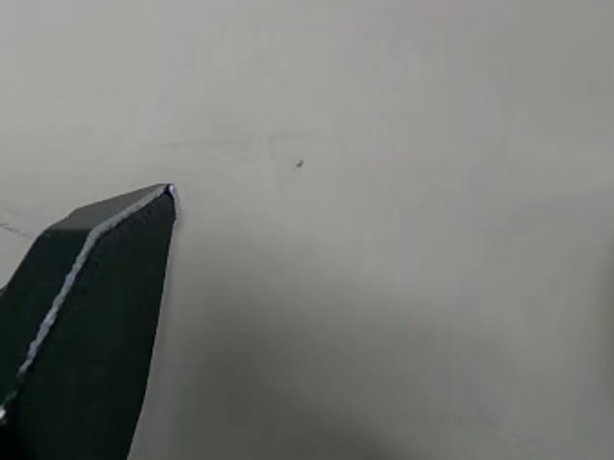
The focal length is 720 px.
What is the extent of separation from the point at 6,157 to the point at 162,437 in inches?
2.14

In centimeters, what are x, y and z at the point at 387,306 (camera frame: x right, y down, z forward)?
(1.1, 1.1, 10.2)

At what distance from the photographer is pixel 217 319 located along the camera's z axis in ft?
0.34

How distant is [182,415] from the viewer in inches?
3.84

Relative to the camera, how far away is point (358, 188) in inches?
4.35

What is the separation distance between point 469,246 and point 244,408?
0.04m

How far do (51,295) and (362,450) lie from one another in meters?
0.05

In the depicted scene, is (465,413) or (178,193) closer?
(465,413)

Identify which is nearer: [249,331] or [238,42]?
[249,331]

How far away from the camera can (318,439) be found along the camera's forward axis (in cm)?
9.5

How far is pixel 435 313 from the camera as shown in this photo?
10.0 cm

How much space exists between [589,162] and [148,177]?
69 mm

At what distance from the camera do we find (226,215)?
0.11 meters

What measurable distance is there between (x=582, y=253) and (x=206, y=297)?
5.4 cm

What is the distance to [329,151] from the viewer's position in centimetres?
11.4

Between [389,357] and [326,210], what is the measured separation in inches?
0.96

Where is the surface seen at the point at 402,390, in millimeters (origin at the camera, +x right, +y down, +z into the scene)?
(13, 21, 96)

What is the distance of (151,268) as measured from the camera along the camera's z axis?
0.09 metres

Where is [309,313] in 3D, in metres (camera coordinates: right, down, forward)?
(0.000, 0.012, 0.102)

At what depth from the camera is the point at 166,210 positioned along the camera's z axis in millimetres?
98
